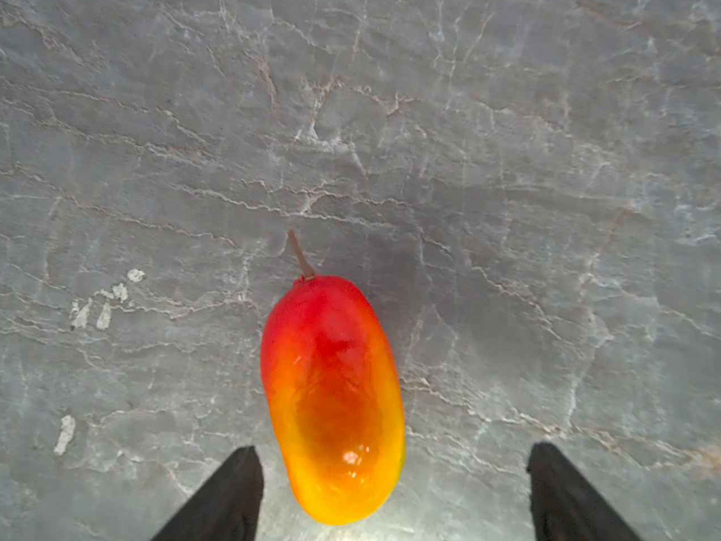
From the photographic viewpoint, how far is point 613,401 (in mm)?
154

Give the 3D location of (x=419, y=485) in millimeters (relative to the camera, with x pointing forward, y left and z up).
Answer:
(160, -25, -83)

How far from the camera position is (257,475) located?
0.098 m

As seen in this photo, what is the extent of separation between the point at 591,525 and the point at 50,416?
0.206 metres

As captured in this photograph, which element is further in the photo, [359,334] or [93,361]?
[93,361]

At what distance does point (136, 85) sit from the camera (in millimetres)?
181

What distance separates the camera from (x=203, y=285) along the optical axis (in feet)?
0.568

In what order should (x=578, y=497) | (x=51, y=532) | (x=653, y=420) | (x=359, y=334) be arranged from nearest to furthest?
(x=578, y=497), (x=359, y=334), (x=653, y=420), (x=51, y=532)

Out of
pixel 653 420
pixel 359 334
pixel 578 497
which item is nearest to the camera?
pixel 578 497

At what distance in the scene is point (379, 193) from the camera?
0.168 m

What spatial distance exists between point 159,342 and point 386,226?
110mm

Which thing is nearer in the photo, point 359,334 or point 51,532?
point 359,334

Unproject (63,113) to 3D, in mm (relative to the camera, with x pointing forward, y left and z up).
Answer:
(183, 137, 69)

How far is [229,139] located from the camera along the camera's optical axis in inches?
6.91

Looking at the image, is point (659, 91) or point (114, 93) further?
point (114, 93)

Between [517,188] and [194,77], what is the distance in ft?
0.509

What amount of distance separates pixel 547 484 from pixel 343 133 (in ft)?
0.469

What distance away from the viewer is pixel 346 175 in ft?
0.557

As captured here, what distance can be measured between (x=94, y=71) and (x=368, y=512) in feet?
0.701

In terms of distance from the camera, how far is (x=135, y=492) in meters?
0.171

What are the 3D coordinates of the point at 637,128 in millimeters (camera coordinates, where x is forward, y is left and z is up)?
(159, -124, 59)

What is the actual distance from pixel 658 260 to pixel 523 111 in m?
0.084

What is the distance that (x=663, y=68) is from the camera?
0.523 feet
